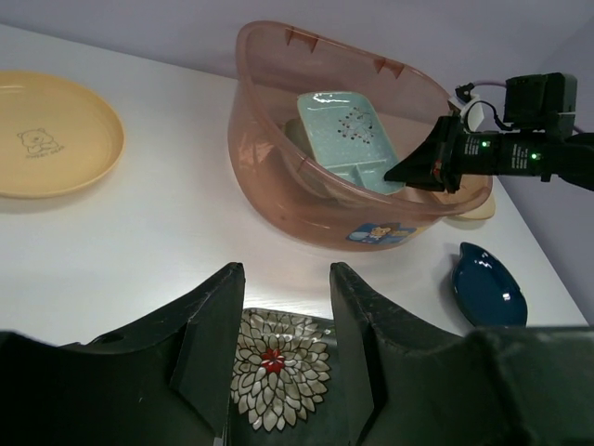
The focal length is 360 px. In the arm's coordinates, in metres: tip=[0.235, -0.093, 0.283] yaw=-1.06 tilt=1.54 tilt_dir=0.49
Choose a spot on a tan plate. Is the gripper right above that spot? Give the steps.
Tan plate: at (60, 132)
Going straight down, the gripper lands at: (183, 401)
Error right in the picture: about -0.206 m
Error up in the picture: about 0.292 m
Picture right, in the arm's axes = (cos(yaw), sin(yaw)) = (cos(-1.06), sin(-1.06)) = (0.489, -0.872)
Picture up, in the arm's axes = (-sin(yaw), cos(yaw)) = (0.872, 0.489)
Move = error right * picture right + error up * picture up = -0.206 * (0.489, -0.872) + 0.292 * (0.872, 0.489) = (0.154, 0.322) m
Goal = tip + move = (0.235, -0.093) + (0.154, 0.322) = (0.389, 0.229) m
Length of the move = sqrt(0.154^2 + 0.322^2) = 0.357 m
Lined up (within 0.02 m)? 0.357 >= 0.02, so no
